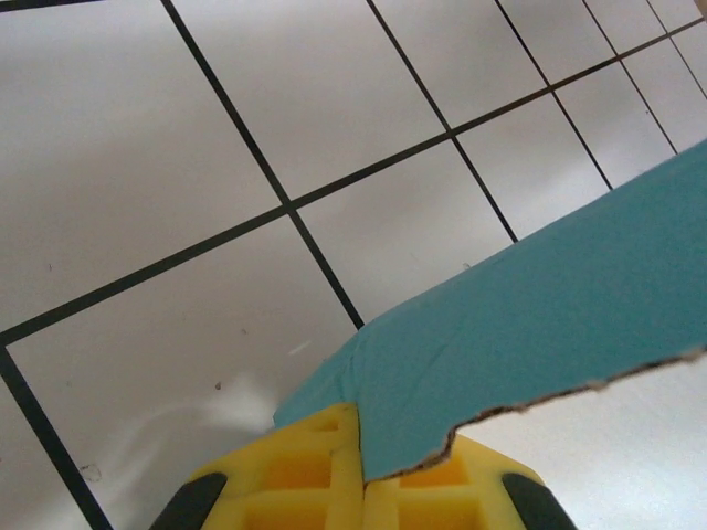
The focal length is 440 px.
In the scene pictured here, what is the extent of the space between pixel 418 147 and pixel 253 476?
0.573ft

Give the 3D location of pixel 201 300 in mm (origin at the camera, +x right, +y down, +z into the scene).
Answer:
(-50, 11, 145)

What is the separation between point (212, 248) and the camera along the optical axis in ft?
0.50

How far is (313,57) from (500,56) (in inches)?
4.97

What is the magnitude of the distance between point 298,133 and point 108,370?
0.11 meters

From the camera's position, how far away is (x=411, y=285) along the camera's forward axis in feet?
0.60

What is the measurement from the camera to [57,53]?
5.74 inches

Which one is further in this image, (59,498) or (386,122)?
(386,122)

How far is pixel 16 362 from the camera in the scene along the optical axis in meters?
0.12

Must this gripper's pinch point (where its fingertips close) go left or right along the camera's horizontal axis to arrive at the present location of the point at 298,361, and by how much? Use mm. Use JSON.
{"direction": "left", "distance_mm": 20}

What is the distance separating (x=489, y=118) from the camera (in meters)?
0.24

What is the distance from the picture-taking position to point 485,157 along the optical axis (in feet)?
0.74

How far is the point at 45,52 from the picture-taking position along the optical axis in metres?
0.14

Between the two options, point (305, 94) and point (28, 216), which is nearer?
point (28, 216)

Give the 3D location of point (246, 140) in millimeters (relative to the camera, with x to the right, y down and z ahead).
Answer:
(-40, -49, 168)

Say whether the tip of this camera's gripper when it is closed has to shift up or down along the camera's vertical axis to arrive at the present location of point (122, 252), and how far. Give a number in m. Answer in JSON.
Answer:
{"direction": "up", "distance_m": 0.039}

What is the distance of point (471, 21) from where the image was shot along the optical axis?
253 mm

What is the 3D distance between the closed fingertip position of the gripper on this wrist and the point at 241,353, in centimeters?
6.5

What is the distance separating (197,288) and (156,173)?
0.04 metres

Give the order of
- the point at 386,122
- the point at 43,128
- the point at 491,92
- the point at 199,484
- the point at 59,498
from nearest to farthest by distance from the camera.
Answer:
the point at 199,484, the point at 59,498, the point at 43,128, the point at 386,122, the point at 491,92

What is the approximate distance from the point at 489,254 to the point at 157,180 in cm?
14.7

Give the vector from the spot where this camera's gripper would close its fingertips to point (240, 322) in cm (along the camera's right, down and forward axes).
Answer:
(-3.9, -1.5, 5.5)

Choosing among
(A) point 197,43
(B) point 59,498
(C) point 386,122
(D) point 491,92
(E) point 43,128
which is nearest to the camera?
(B) point 59,498

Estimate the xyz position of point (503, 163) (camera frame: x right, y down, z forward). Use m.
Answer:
(0.080, -0.055, 0.231)

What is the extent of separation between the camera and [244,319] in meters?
0.15

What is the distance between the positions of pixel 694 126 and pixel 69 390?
44.4 centimetres

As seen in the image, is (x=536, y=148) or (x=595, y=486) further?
(x=536, y=148)
